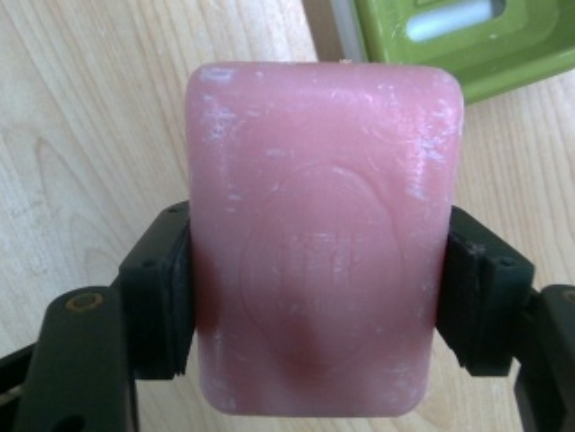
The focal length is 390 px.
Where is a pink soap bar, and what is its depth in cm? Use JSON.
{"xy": [322, 139], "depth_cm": 6.3}
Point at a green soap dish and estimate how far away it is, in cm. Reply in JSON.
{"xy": [538, 36], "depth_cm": 15.1}
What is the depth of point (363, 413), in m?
0.08
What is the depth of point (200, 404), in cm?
17.7
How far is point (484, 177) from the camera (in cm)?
17.4
